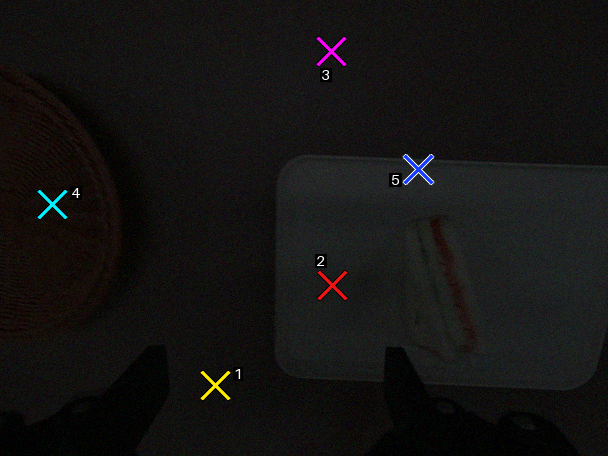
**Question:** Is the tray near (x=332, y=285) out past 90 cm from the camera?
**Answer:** Nope

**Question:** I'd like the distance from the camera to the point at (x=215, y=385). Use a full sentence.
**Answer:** Looking through the camera, the point at (x=215, y=385) is about 46.4 cm away.

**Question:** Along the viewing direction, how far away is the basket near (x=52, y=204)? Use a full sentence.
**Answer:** The distance between the lens and the basket near (x=52, y=204) is 39.6 cm.

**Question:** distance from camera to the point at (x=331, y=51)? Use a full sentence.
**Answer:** Seen from the camera, the point at (x=331, y=51) lies at a depth of 36.2 cm.

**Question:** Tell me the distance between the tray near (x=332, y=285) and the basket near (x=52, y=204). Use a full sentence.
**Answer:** In the real scene, the tray near (x=332, y=285) and the basket near (x=52, y=204) are separated by 31.9 cm, point to point.

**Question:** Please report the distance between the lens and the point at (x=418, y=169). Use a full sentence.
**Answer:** Judging by eye, the point at (x=418, y=169) is 38.6 cm from the camera.

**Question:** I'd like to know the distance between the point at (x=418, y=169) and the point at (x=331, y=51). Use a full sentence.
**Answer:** Measured point to point, the point at (x=418, y=169) and the point at (x=331, y=51) are 14.8 cm apart.

